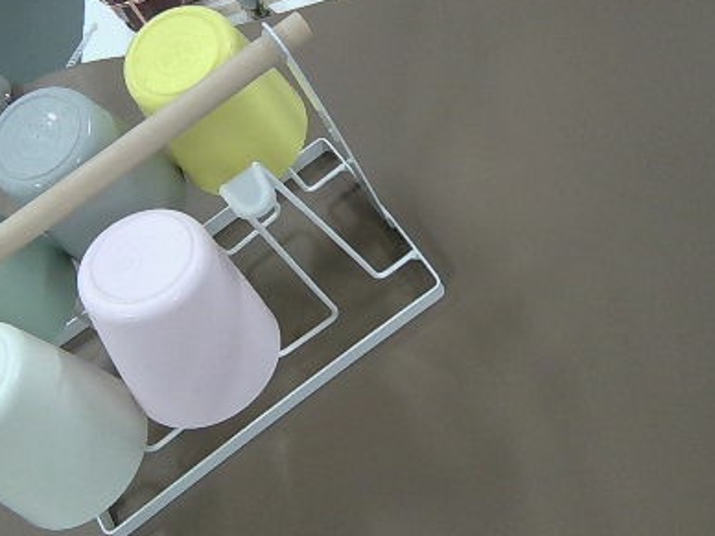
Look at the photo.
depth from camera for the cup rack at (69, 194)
approx. 357 millimeters
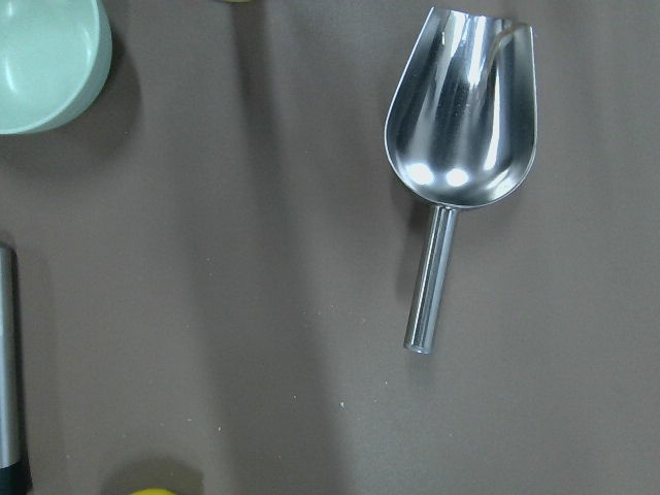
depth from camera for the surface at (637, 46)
approx. 333 millimeters
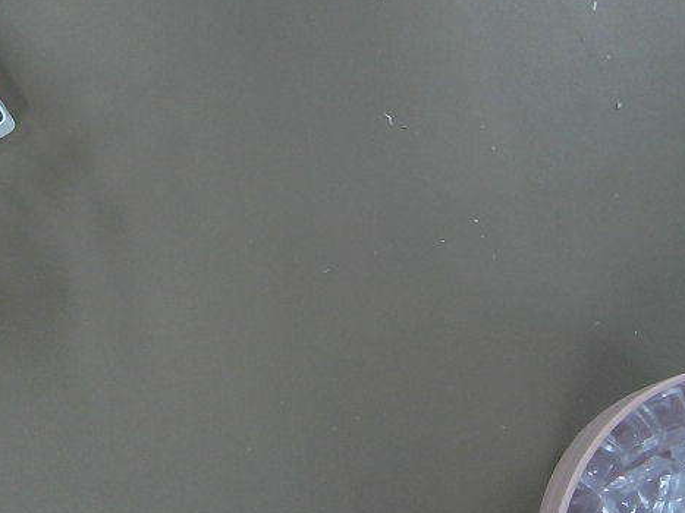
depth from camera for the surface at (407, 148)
approx. 426 millimeters
